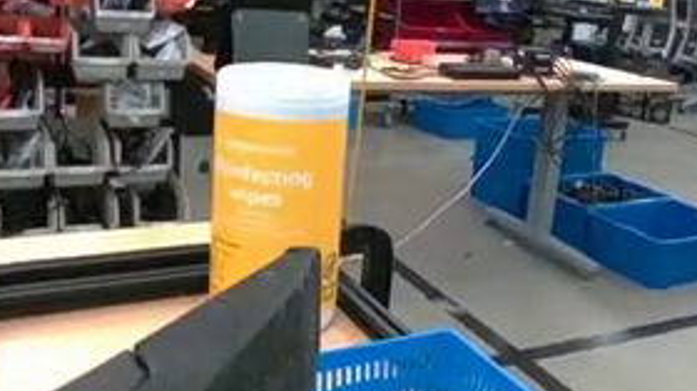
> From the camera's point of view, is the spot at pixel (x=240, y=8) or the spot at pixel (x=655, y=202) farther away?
The spot at pixel (x=655, y=202)
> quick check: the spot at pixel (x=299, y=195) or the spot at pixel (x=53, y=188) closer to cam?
The spot at pixel (x=299, y=195)
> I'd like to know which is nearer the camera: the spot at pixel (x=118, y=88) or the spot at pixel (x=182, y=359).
The spot at pixel (x=182, y=359)
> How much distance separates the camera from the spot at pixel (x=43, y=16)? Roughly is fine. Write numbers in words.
Two hundred thirteen centimetres
